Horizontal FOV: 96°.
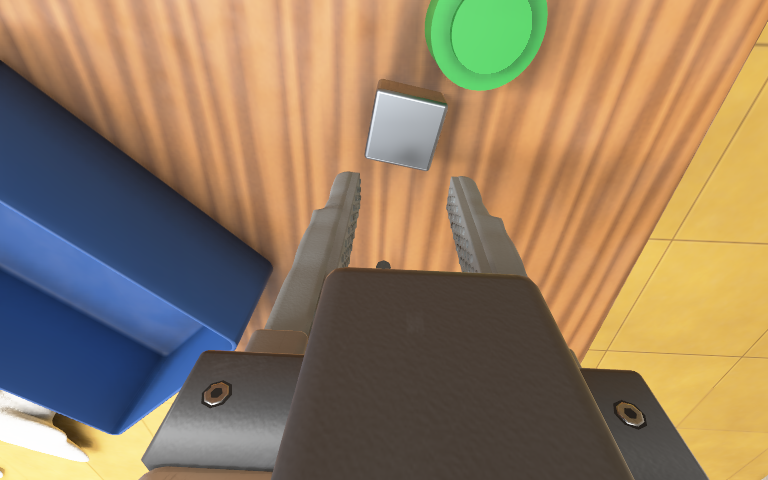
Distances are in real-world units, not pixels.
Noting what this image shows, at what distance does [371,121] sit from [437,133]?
4.5 cm

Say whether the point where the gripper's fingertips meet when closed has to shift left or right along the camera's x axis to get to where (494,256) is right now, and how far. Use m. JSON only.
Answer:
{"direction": "right", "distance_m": 0.025}

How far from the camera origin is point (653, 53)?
9.25 inches

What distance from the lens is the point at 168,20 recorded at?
234 millimetres

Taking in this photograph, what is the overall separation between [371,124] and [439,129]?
0.148 feet

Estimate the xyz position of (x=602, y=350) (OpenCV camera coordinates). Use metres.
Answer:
(0.980, 0.496, 1.562)

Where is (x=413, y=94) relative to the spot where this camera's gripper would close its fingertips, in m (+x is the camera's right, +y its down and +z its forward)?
(0.009, -0.070, 0.057)

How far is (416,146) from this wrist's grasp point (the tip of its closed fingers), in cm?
8.2

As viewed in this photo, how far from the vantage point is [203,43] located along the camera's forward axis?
0.241 m

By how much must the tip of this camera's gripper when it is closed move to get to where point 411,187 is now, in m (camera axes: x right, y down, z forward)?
(0.014, -0.021, 0.130)

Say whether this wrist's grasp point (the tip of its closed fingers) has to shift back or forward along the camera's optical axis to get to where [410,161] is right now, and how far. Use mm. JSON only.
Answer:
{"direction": "forward", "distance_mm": 77}

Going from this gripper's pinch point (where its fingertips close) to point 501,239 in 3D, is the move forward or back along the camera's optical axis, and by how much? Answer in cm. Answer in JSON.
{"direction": "back", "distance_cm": 5.0}

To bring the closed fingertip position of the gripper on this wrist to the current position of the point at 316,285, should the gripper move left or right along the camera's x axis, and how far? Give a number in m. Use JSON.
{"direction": "left", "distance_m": 0.028}

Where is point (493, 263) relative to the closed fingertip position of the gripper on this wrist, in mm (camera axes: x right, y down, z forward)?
(23, 31, -61)

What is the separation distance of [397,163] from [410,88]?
0.167 feet

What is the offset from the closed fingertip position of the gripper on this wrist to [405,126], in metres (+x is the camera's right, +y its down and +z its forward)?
(0.004, -0.051, 0.064)

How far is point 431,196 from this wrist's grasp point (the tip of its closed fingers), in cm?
13.8

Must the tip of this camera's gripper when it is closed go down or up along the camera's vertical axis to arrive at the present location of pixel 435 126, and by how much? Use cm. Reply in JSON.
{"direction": "up", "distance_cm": 5.1}

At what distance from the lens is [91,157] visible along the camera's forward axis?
259 mm

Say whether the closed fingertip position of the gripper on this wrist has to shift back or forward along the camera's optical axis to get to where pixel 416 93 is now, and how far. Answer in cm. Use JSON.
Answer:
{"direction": "forward", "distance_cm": 6.2}
